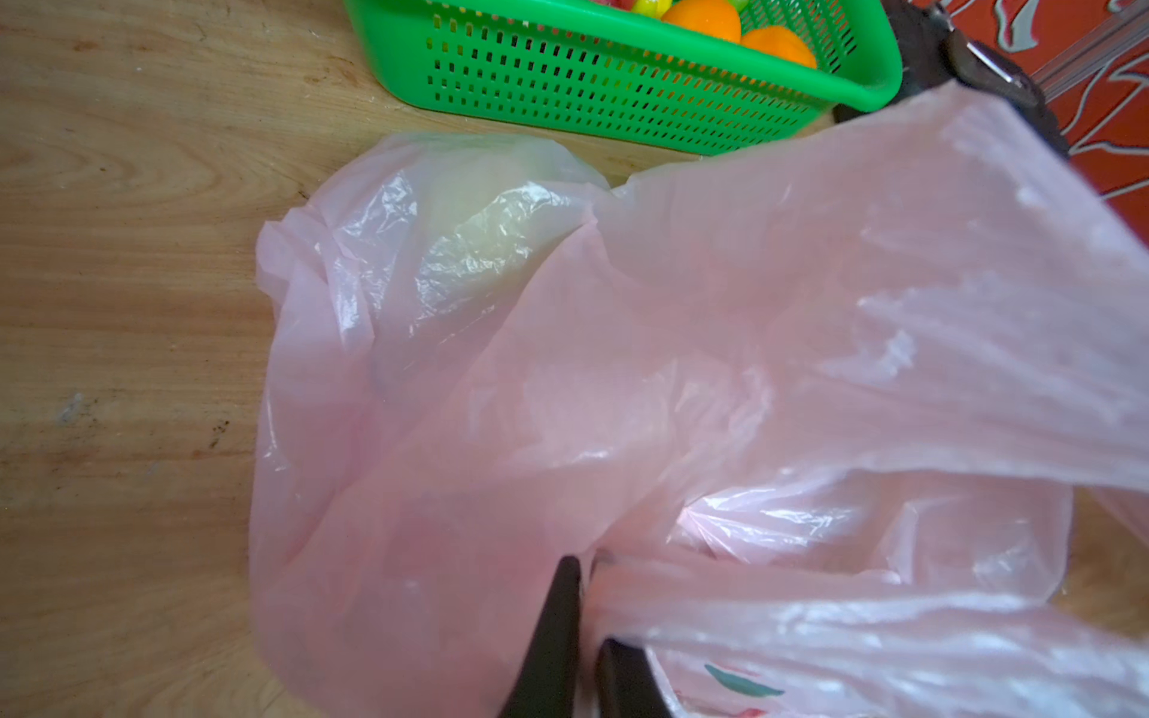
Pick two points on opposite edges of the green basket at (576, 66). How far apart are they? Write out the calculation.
Physical size ≈ 32.8 cm
Edges: (377, 77), (900, 77)
Size in pixels = 900 - 377 = 523 px
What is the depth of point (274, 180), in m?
0.209
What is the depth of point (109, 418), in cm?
16.0
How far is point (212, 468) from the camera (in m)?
0.165
